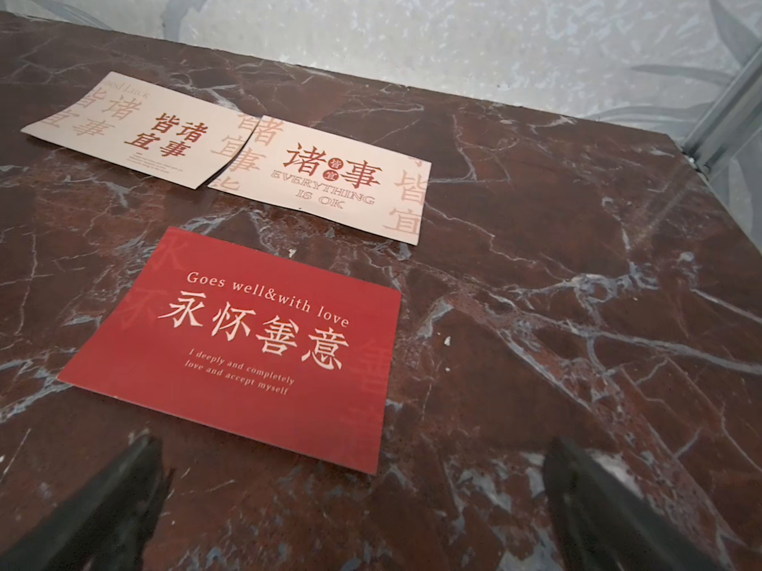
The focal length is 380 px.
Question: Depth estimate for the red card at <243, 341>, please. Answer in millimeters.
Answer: ~195 mm

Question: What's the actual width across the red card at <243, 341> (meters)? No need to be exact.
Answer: ~0.09 m

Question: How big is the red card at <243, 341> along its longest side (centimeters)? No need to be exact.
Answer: ~14 cm

